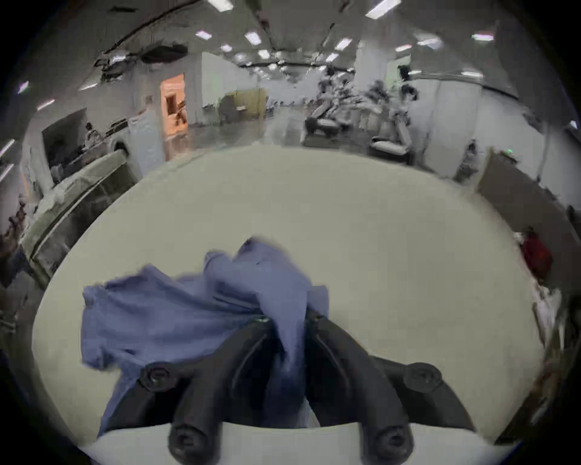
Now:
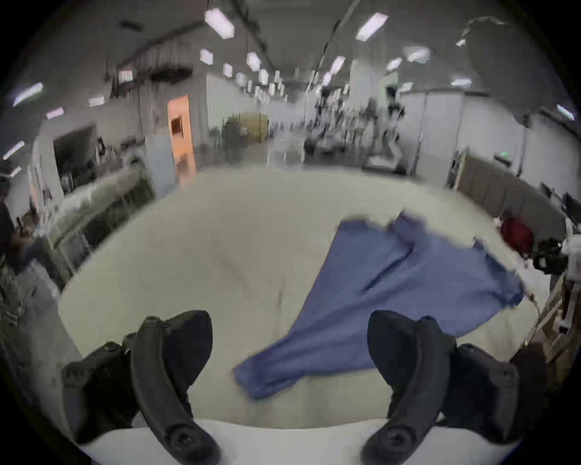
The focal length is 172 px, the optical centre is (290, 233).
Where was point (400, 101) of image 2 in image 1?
[414, 84]
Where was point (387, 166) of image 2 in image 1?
[395, 150]
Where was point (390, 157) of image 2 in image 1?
[399, 142]
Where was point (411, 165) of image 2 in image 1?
[419, 153]
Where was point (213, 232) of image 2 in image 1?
[165, 253]
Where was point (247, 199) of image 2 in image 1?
[226, 191]
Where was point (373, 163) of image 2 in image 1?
[380, 147]
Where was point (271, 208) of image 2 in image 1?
[259, 209]
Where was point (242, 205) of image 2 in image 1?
[217, 202]
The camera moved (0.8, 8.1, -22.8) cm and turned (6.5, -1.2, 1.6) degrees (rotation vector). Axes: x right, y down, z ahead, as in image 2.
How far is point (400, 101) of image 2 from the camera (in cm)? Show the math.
Match in image 1: (414, 84)
Lens distortion: too large to triangulate
Depth by eye ≈ 266.6 cm
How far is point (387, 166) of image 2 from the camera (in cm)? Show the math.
Match in image 1: (395, 150)
Lens distortion: too large to triangulate
Depth by eye ≈ 218.1 cm
